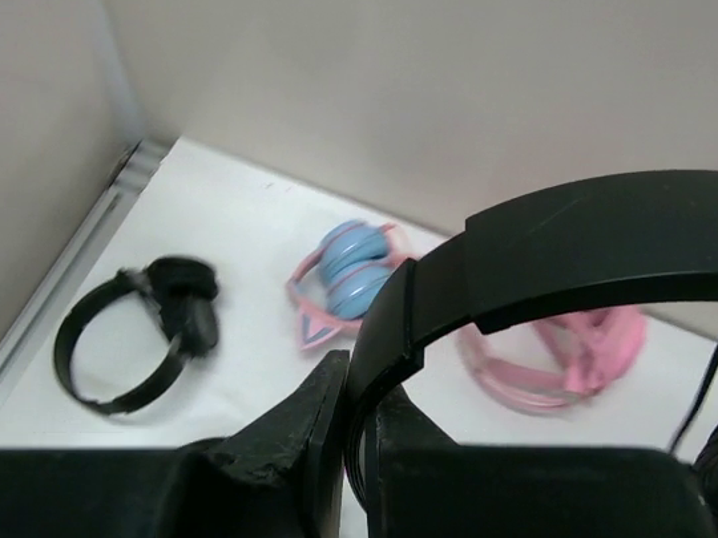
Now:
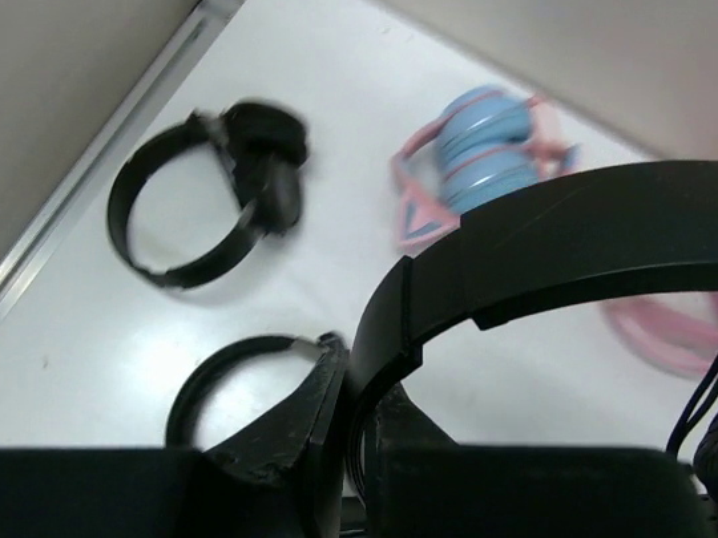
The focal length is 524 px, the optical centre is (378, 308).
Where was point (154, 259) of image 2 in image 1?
[98, 393]
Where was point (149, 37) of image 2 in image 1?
[74, 214]
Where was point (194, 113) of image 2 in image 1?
[121, 270]
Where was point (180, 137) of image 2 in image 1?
[110, 290]
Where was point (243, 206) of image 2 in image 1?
[171, 338]
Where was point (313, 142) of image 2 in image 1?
[221, 280]
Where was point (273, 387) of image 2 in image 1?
hidden
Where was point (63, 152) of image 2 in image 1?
[4, 316]
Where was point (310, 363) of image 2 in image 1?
hidden
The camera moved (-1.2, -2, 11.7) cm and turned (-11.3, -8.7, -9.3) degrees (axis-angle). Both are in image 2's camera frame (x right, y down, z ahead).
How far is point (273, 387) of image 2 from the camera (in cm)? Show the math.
Same point in image 1: hidden, so can't triangulate
Depth: about 43.2 cm
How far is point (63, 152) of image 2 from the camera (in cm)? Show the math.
Same point in image 1: (4, 316)
Lens distortion: small
With the camera's turn undone = (4, 316) rotated by (11.3, 8.7, 9.3) degrees = (116, 165)
Disparity in x = 116 - 63 = 53 px
Pixels from centre = 116 - 378 = -262 px
Depth = (focal length * move right - pixels from centre * move ahead) / disparity = (524 * (-1.2) - (-262) * 11.7) / 53 = (-628.8 - (-3065.4)) / 53 = 2436.6 / 53 = 46.0 cm
